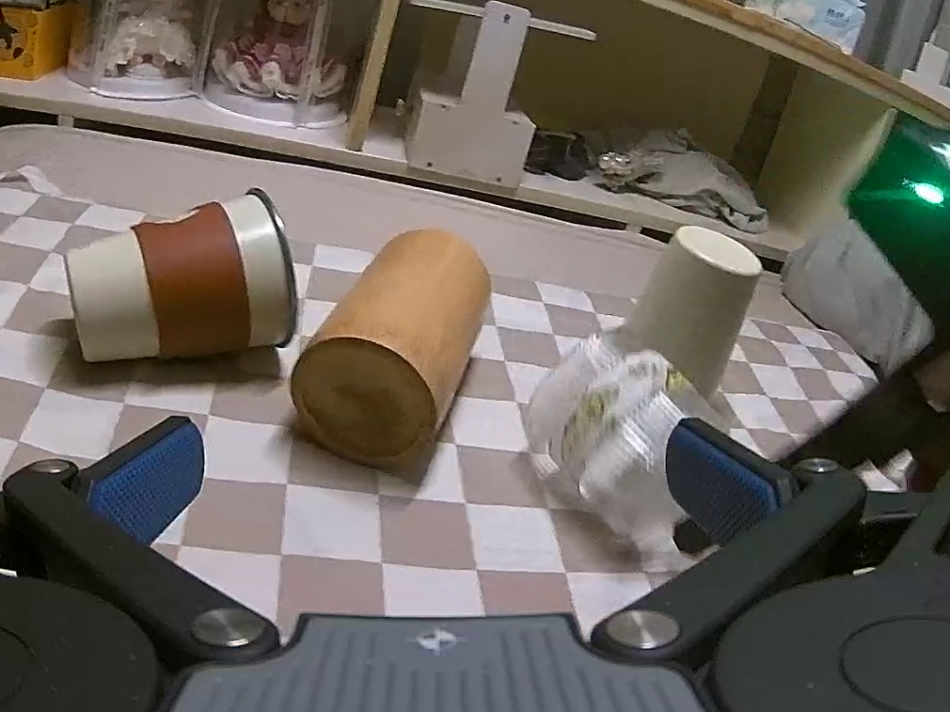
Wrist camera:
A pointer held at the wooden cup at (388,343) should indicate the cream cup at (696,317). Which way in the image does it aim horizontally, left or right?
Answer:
Right
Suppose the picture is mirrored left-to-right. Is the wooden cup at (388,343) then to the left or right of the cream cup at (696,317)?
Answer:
Right
